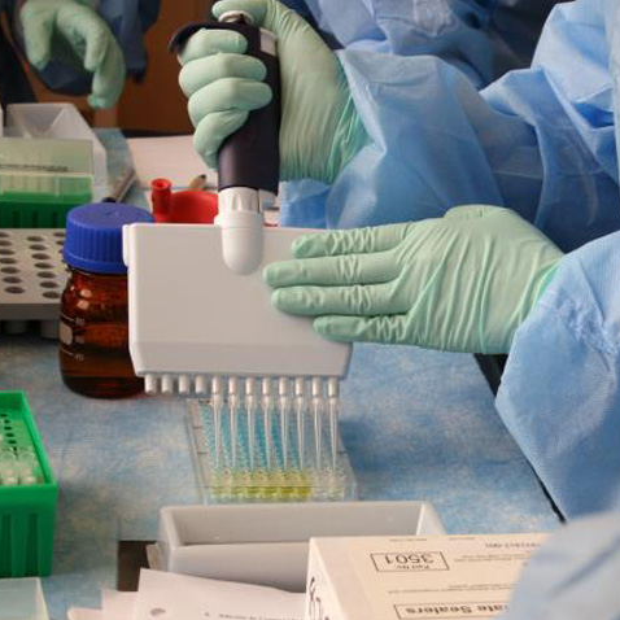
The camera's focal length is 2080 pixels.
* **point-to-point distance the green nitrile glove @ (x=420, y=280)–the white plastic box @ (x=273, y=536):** 18.9 cm.
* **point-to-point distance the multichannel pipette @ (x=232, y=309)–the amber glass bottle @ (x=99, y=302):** 11.7 cm.
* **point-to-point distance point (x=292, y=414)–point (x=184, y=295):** 11.0 cm.
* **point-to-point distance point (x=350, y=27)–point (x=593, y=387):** 58.7 cm.
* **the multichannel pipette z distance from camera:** 108.0 cm.
